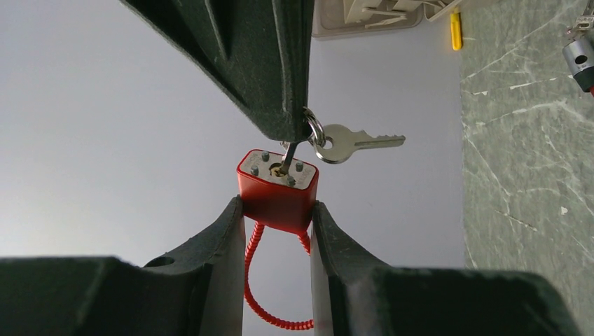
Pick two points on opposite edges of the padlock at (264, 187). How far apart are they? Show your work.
Physical size: about 3.3 cm
Edge pixels: (238, 181), (314, 200)
Apparent size = sqrt((314 - 238)^2 + (200 - 181)^2) = 78 px
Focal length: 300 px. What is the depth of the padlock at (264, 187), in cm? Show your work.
Depth = focal length * physical size / apparent size = 300 * 3.3 / 78 = 12.7 cm
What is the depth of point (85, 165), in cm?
66.3
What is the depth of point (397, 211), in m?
0.709
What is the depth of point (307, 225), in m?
0.137
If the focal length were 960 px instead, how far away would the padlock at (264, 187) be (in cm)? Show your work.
Depth = focal length * physical size / apparent size = 960 * 3.3 / 78 = 40.6 cm
